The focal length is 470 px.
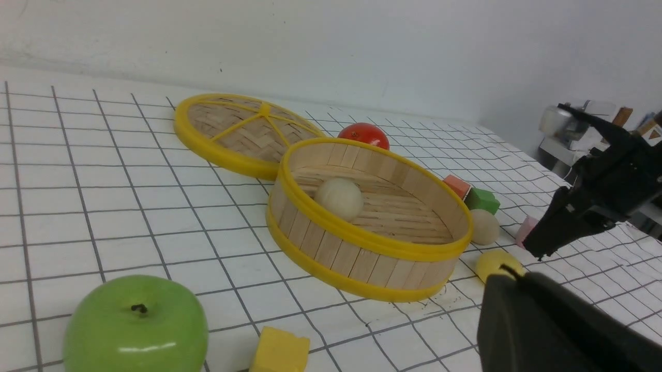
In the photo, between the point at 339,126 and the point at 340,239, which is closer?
the point at 340,239

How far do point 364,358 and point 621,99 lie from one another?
1.431m

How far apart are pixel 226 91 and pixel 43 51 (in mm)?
260

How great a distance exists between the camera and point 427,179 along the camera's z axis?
57.9 centimetres

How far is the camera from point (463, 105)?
1101 millimetres

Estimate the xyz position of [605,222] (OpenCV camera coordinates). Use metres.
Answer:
(0.253, 0.029, 0.438)

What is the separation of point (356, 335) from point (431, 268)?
10.1 cm

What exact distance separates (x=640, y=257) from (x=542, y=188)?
0.669ft

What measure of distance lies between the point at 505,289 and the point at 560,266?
600 mm

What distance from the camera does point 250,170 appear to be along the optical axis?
557mm

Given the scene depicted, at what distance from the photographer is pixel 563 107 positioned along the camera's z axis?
16.97 inches

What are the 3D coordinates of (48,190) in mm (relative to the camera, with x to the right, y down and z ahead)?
(-255, -1, 420)

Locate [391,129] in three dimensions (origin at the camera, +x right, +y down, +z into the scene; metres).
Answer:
(0.111, -0.121, 0.901)

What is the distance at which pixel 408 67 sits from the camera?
3.088 feet

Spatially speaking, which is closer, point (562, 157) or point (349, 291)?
point (349, 291)

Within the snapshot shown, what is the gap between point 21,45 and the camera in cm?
59.7

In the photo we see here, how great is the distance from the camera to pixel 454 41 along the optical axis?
37.68 inches

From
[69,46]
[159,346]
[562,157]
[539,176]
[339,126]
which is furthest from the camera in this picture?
[562,157]

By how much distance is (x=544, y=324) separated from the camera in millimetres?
93

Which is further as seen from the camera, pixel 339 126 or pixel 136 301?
pixel 339 126

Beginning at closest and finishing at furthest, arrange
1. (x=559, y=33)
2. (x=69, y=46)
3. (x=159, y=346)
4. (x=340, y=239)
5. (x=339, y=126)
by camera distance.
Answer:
(x=159, y=346)
(x=340, y=239)
(x=69, y=46)
(x=339, y=126)
(x=559, y=33)

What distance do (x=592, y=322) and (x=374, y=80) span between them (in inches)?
33.94

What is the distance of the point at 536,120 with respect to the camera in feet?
4.175
